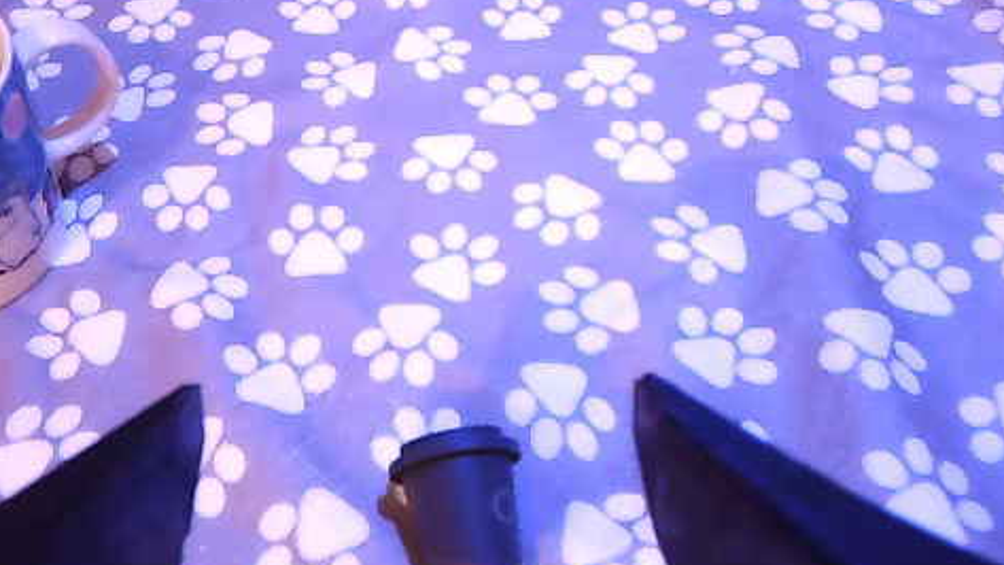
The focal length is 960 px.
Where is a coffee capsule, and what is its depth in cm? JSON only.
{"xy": [463, 512], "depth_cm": 24.3}
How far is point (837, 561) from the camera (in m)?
0.080
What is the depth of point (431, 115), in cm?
37.1
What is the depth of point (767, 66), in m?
0.380
